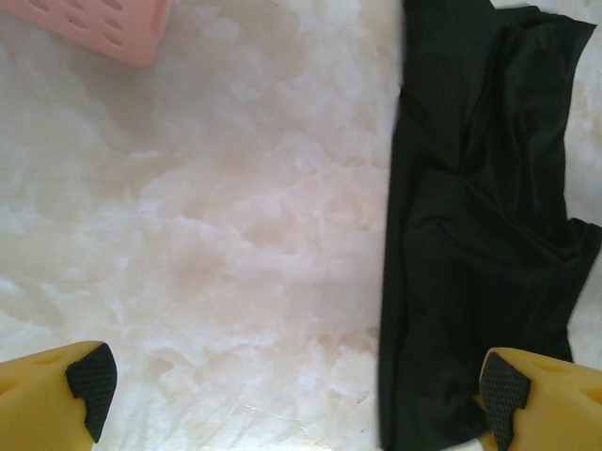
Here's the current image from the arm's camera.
Prompt: What is the distance between the camera and the surface at column 372, row 258 (cm)?
Response: About 24.7 cm.

Prompt: What is the distance between the camera and the surface at column 239, row 308 (cm)?
Response: About 20.7 cm.

Prompt: What is the distance between the camera and the surface at column 356, row 178 (cm)?
Response: About 24.4 cm.

Prompt: What is the distance between the camera and the surface at column 22, row 251 (cm)?
Response: About 16.5 cm.

